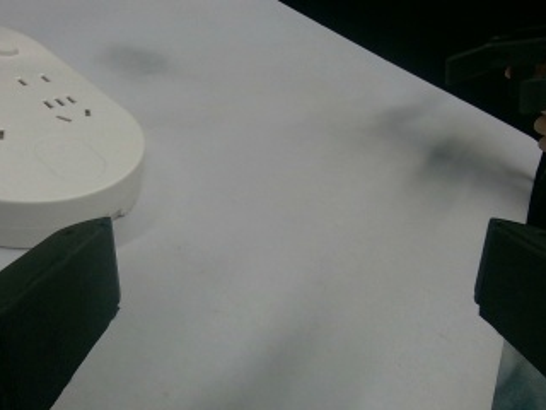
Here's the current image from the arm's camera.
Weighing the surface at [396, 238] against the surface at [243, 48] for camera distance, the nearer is the surface at [396, 238].
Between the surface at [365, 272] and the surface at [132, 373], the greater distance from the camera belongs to the surface at [365, 272].
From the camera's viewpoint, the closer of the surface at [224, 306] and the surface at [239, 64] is the surface at [224, 306].
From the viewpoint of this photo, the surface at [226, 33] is 17.4 inches away.
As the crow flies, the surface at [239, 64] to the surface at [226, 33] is 3.3 inches.
